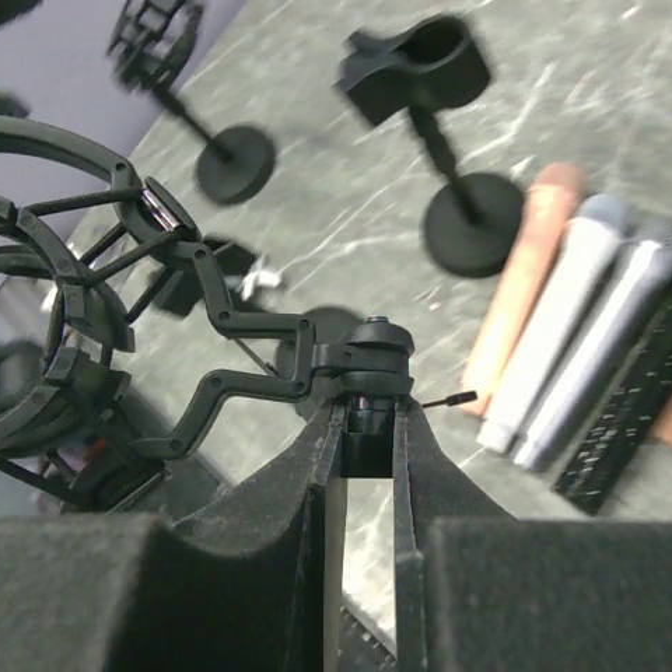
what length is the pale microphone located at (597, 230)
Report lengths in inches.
Around 9.3 inches
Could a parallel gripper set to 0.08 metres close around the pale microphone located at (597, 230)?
Yes
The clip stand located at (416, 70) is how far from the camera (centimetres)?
Around 37.5 centimetres
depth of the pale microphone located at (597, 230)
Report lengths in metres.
Around 0.505 metres
